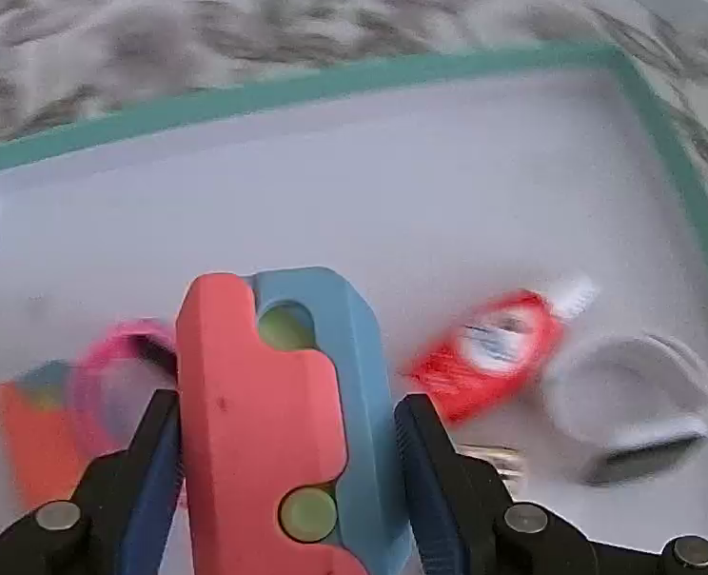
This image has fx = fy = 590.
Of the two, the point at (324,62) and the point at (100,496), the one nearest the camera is the point at (100,496).
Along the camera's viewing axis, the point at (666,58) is 25.2 centimetres out.
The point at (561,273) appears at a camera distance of 20.4 centimetres.
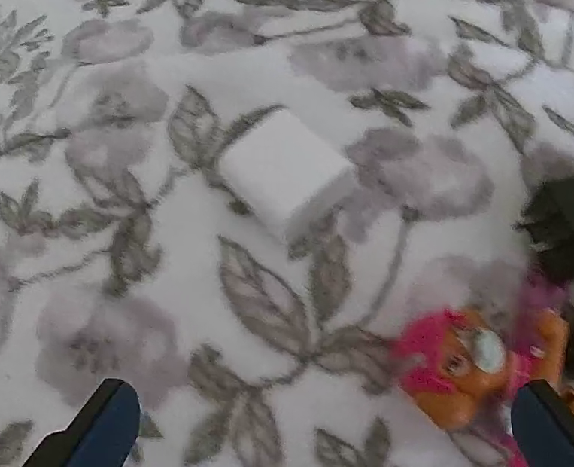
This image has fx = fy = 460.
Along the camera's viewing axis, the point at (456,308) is 17.8 centimetres out.
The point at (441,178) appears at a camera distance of 19.8 centimetres.
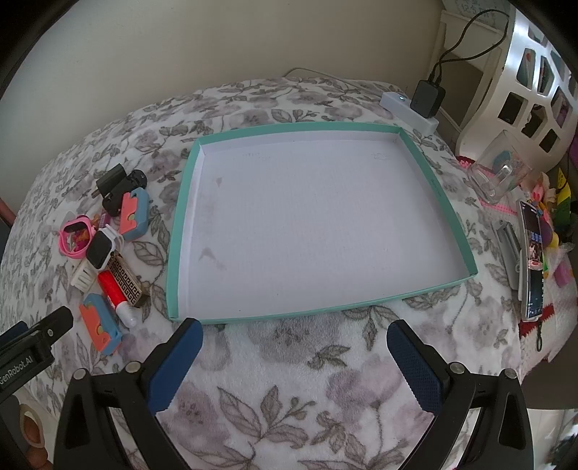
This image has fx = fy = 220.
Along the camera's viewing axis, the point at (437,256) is 20.1 centimetres out.
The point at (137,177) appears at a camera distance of 23.2 centimetres.
